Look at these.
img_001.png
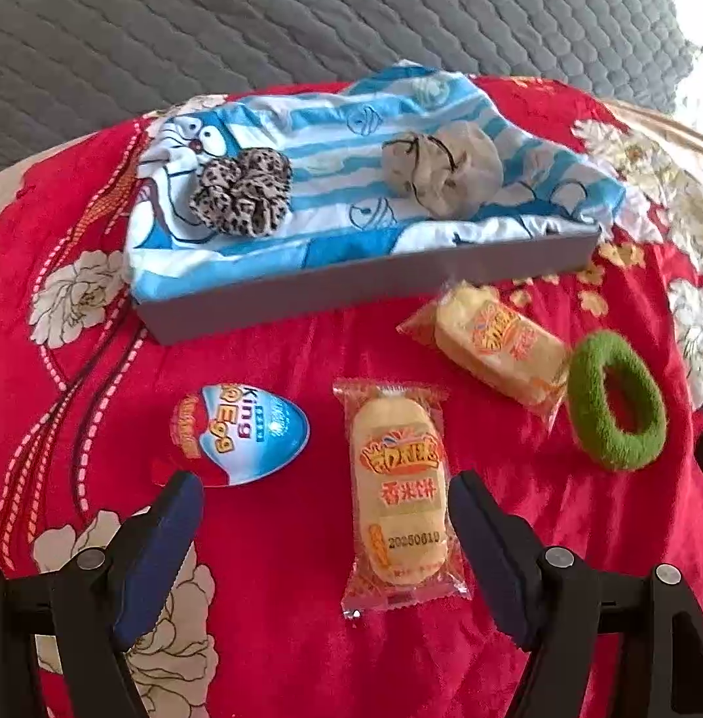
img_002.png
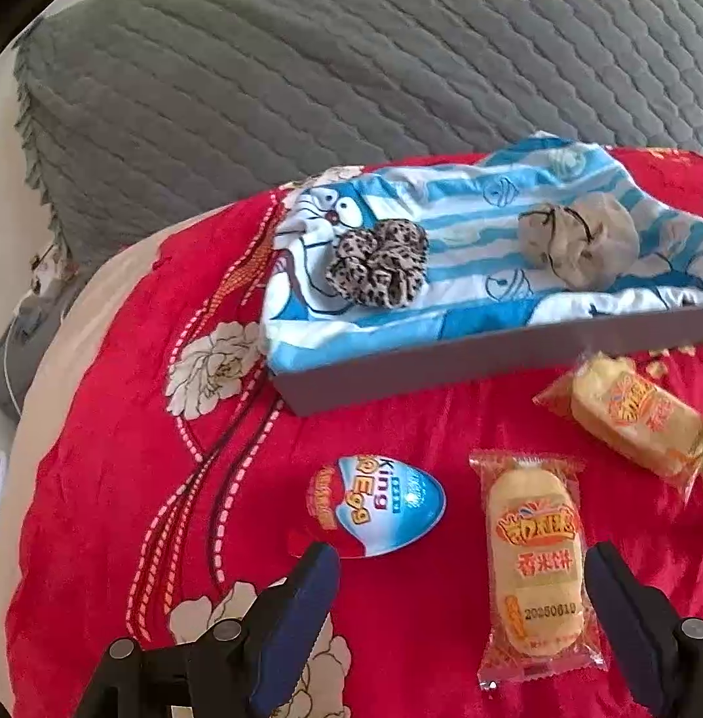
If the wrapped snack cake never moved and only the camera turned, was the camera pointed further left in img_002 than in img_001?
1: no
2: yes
2
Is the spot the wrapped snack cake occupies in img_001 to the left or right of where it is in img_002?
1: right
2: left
2
